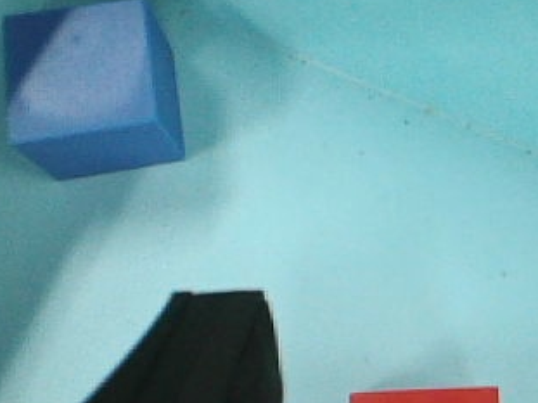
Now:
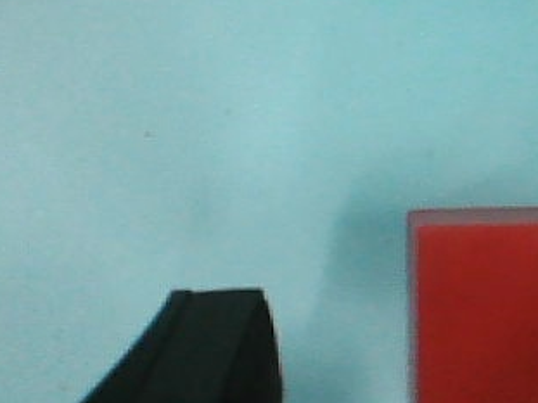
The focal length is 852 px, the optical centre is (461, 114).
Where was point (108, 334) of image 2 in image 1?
out of view
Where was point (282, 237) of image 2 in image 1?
out of view
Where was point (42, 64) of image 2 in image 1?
[119, 309]
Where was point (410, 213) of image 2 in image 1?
[351, 400]
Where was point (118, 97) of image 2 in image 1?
hidden
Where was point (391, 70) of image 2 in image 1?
[341, 305]
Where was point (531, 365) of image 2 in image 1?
out of view
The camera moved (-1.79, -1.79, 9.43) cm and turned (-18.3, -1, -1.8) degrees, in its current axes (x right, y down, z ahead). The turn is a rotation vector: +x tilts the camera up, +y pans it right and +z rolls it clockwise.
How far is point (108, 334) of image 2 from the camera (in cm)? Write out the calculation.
In image 1: out of view, so can't triangulate
Estimated depth ~ 15.1 cm
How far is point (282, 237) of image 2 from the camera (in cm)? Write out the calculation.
In image 1: out of view, so can't triangulate
Estimated depth ~ 15.3 cm
